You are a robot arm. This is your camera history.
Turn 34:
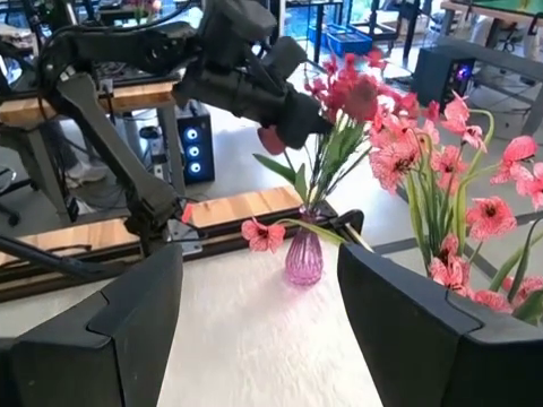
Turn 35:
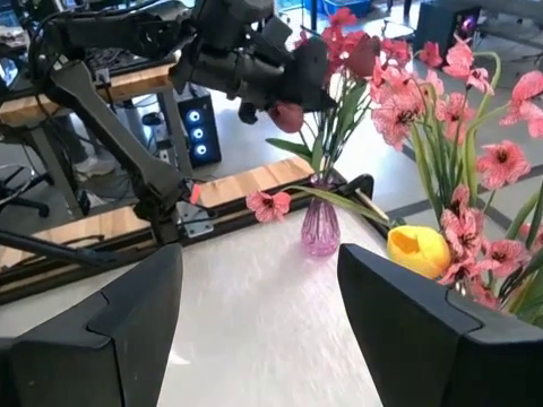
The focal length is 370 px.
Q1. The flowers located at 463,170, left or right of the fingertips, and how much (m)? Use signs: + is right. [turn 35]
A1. 0.151

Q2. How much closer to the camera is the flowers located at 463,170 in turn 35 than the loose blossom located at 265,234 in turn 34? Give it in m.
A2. 0.046

